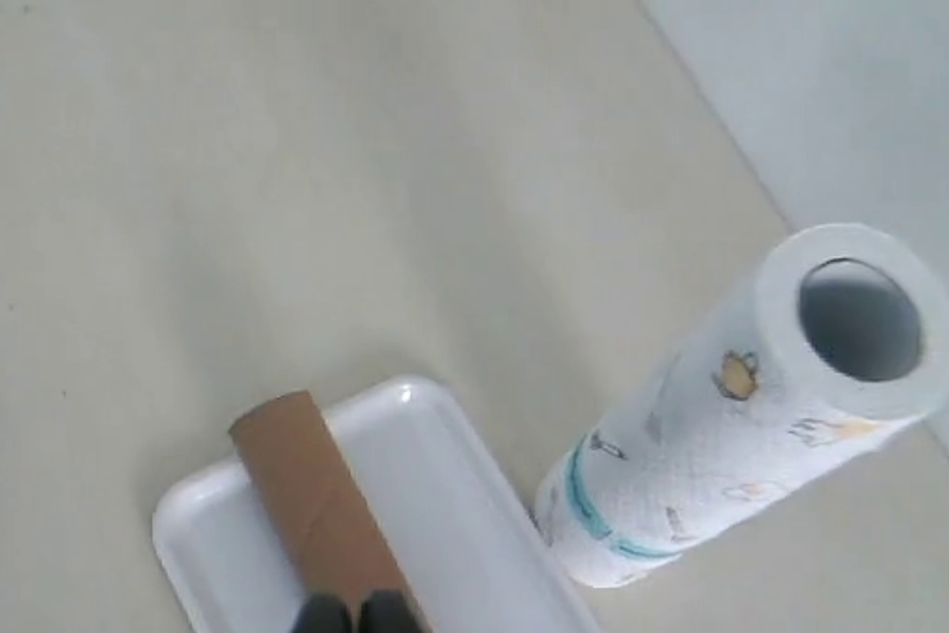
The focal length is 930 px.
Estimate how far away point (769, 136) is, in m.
0.669
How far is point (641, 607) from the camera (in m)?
0.554
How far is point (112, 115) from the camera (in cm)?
62.9
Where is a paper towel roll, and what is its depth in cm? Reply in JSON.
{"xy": [771, 428], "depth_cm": 35.2}
